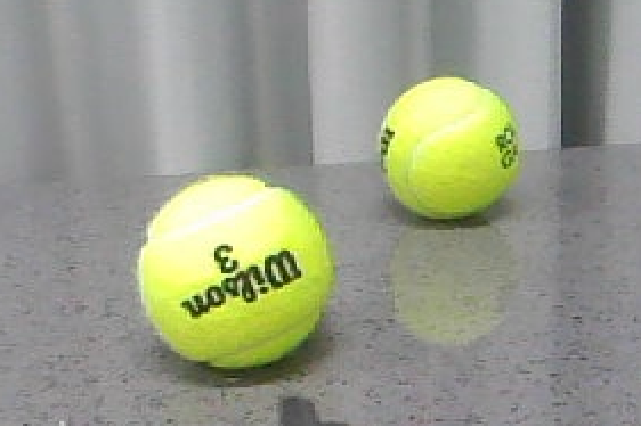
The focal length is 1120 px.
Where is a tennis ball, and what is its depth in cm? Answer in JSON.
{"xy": [238, 272], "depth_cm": 36.4}
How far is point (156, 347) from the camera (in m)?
0.42
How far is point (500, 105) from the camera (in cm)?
53.6
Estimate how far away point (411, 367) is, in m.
0.39
